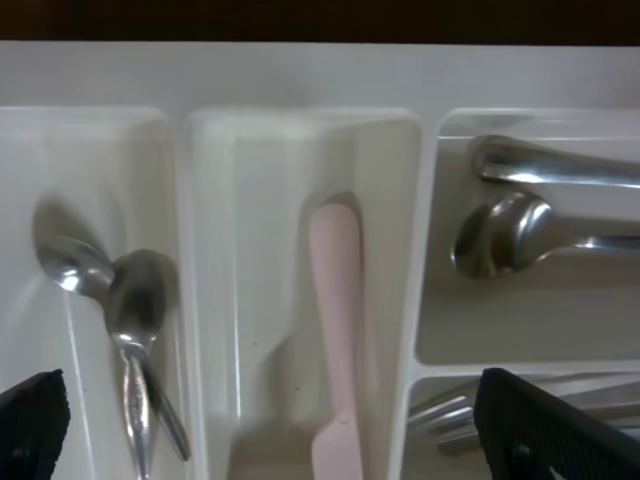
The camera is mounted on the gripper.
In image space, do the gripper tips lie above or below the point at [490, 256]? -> below
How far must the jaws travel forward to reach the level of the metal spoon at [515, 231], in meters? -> 0.100 m
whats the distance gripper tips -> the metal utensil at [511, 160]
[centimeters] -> 16.0 cm
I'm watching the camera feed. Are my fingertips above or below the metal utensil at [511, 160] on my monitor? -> below
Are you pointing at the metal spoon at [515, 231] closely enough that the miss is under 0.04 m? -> no
